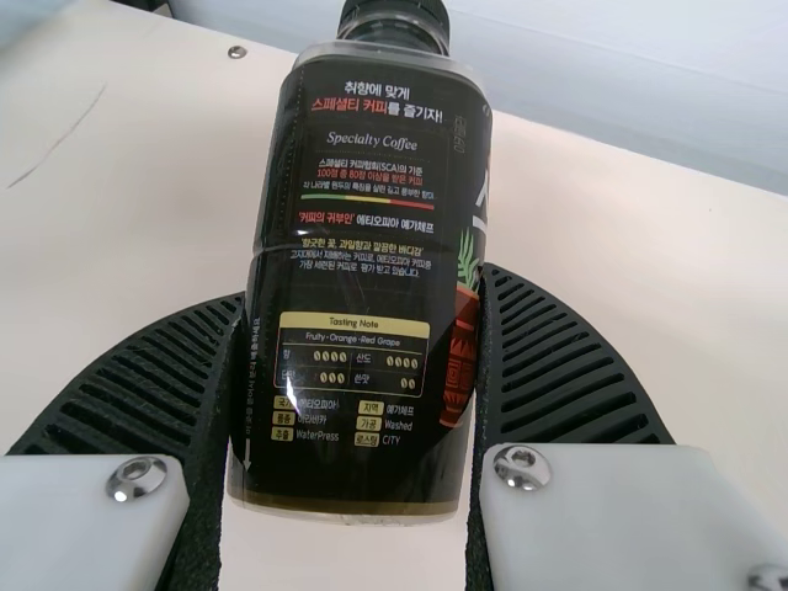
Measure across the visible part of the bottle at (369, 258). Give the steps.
Actual size ≈ 5.0 cm
Edge pixels: (255, 248), (479, 269)
Size in the image = √((479 − 255)² + (269 − 248)²) = 225 px
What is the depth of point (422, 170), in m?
0.105
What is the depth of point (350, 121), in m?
0.105
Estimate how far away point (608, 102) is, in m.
0.339
